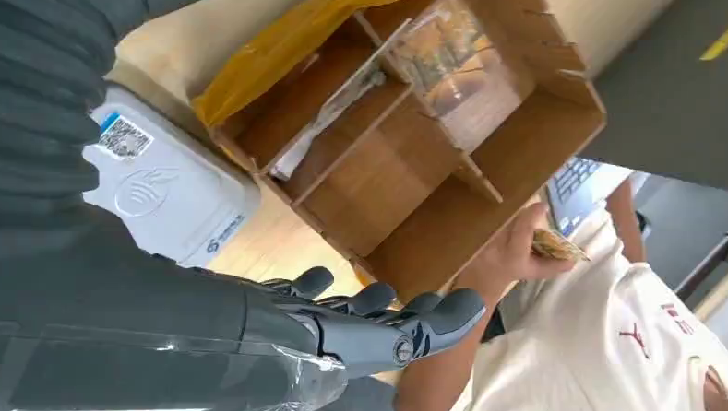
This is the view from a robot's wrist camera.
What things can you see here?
A robotic hand, a divided wooden box, a white device with a QR code, a laptop and a person in a light shirt.
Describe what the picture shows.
A dark robotic hand reaches beside an open brown box with compartments on a table, while a person in a light shirt sits next to it near a laptop.
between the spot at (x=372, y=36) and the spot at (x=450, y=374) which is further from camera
The more distant is the spot at (x=450, y=374).
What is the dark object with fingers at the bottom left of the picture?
A robotic hand
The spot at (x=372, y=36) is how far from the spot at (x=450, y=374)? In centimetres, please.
My estimate is 49.5 cm.
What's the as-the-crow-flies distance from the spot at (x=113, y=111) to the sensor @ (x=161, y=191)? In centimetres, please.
Estimated: 5.7 cm.
